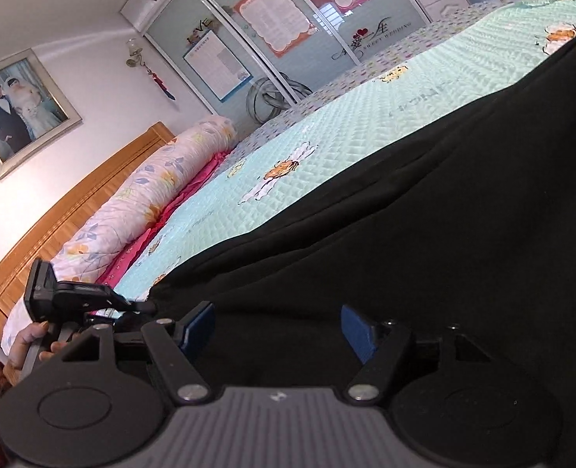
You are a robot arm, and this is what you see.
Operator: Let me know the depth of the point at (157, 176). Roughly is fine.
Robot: I'd estimate 1.23 meters.
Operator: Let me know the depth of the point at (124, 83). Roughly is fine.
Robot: I'd estimate 1.84 meters.
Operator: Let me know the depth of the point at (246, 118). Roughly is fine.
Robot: I'd estimate 2.49 meters.
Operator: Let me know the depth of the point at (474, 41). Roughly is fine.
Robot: I'd estimate 0.40 meters.
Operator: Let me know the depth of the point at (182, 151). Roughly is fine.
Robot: I'd estimate 1.39 meters.
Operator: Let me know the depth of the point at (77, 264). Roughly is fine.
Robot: I'd estimate 0.83 meters.
